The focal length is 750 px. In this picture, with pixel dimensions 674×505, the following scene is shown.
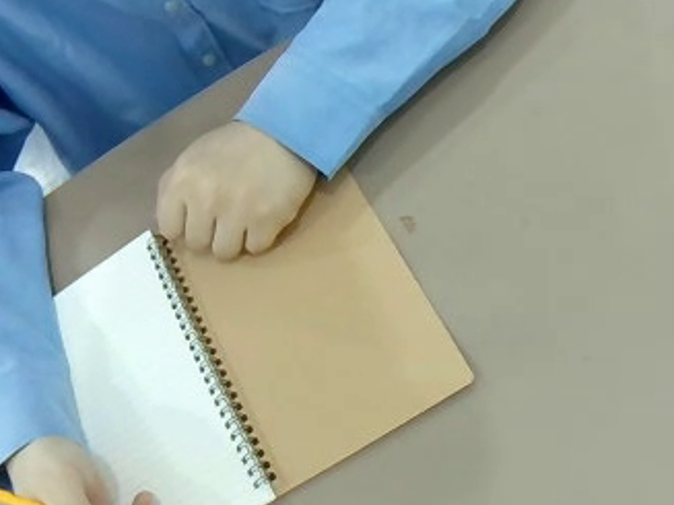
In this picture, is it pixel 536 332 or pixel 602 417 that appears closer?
pixel 602 417

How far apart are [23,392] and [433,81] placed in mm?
343

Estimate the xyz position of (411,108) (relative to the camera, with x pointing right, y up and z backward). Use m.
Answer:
(0.050, 0.100, -0.507)

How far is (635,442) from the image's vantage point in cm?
38.7

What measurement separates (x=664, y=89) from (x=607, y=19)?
0.233ft

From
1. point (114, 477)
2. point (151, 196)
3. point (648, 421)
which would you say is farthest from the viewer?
point (151, 196)

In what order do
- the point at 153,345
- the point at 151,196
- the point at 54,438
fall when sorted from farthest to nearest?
the point at 151,196
the point at 153,345
the point at 54,438

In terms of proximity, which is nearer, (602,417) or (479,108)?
(602,417)

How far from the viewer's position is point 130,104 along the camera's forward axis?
1.971 feet

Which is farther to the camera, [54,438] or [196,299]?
[196,299]

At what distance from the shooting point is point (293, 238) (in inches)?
19.38

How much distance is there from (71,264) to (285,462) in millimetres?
230

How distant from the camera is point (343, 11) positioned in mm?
469

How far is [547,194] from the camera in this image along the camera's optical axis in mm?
456

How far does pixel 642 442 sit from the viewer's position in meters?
0.386

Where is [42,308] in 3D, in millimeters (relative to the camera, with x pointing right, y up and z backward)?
(-209, -36, -500)

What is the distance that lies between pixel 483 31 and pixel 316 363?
0.241 metres

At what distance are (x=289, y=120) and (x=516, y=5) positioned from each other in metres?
0.193

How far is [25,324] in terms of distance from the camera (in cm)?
48.1

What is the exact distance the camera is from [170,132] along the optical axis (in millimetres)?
556

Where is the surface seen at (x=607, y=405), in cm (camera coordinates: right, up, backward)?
(15.4, -8.6, -40.0)

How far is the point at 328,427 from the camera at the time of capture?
1.443 ft

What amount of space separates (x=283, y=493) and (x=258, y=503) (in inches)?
0.65
